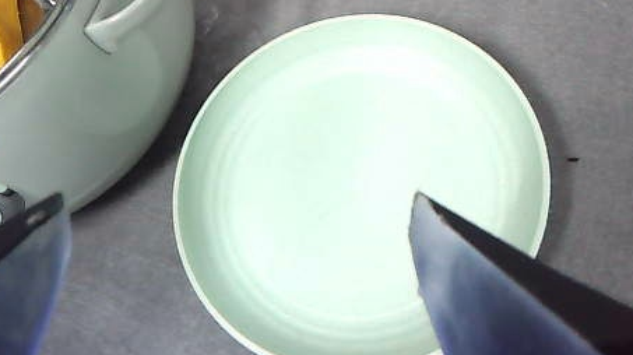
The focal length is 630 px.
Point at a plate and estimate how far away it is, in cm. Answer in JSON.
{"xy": [358, 111], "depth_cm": 37.2}
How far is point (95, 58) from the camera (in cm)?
33.1
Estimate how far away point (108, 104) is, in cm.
35.0
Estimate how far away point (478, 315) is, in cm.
10.1
